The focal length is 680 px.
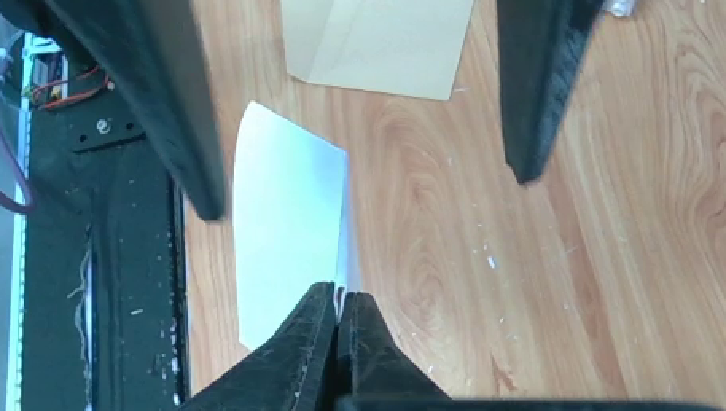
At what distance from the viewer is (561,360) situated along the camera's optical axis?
411mm

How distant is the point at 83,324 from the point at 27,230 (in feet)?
0.32

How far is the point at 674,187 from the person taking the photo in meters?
0.44

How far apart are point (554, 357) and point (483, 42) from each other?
23.5 centimetres

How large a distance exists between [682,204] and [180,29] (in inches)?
15.28

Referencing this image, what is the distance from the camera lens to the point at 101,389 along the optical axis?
46.5cm

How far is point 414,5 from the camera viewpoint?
532mm

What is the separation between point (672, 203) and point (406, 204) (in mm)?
172

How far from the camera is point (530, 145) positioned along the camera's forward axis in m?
0.14

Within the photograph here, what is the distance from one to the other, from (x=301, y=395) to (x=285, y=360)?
0.045ft

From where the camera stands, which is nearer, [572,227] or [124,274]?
[572,227]

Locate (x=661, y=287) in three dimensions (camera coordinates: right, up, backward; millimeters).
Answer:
(184, -50, -415)

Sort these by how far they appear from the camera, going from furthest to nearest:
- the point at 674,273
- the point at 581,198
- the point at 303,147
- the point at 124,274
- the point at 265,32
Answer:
the point at 265,32 > the point at 124,274 > the point at 581,198 > the point at 674,273 > the point at 303,147

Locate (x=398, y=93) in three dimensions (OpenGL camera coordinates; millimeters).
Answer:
(27, 82, -505)

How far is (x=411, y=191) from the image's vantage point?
1.556ft

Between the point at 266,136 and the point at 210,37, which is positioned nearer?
the point at 266,136

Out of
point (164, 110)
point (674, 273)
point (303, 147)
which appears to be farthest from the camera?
point (674, 273)

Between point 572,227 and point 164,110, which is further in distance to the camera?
point 572,227

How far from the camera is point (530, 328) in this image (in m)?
0.42

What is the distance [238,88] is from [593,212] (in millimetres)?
282

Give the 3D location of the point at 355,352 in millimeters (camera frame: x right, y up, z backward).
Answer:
(-1, -23, -104)

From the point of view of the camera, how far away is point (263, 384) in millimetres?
91

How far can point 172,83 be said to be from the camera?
11.6 cm
